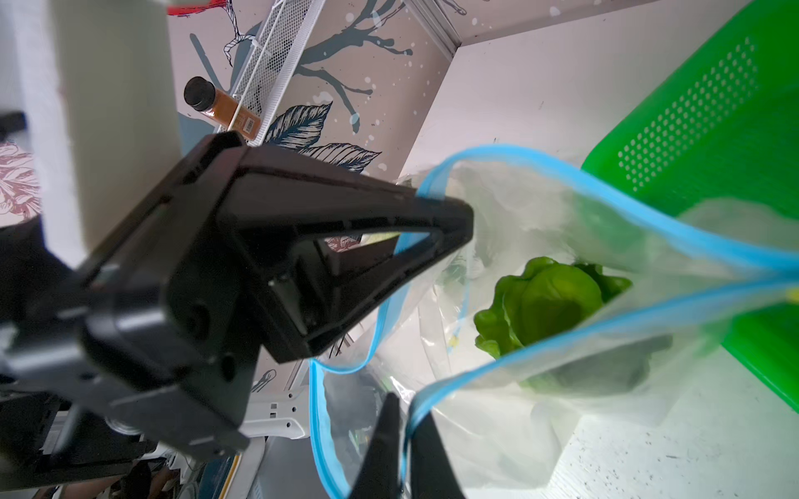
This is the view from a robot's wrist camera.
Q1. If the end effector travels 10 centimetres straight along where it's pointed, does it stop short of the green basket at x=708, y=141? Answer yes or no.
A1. yes

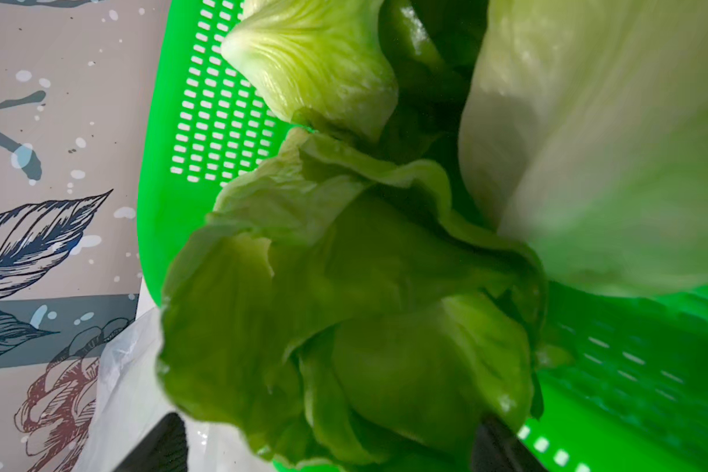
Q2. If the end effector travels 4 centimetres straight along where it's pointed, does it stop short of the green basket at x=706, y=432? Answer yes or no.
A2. no

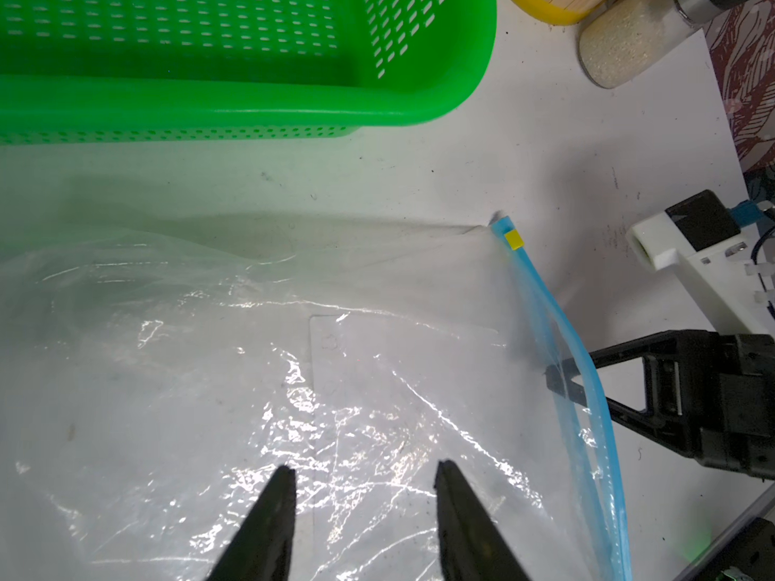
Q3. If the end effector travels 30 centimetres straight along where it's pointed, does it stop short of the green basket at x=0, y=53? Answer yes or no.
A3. no

